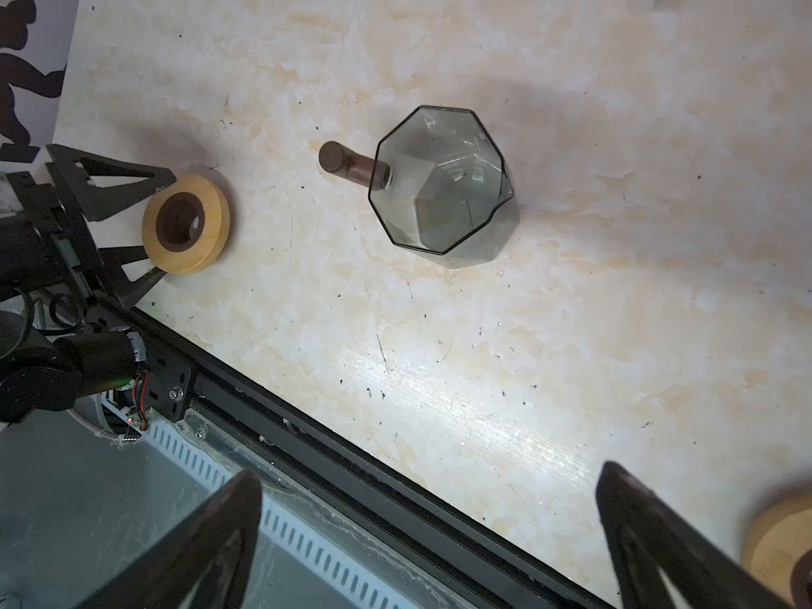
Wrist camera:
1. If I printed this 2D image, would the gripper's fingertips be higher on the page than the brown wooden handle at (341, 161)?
Nope.
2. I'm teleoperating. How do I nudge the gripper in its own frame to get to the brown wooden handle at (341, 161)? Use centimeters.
Move 5.4 cm left, 5.6 cm up and 17.5 cm forward.
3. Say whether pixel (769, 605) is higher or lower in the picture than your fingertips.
Pixel (769, 605) is lower in the picture.
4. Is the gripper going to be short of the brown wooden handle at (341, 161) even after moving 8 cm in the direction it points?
Yep.
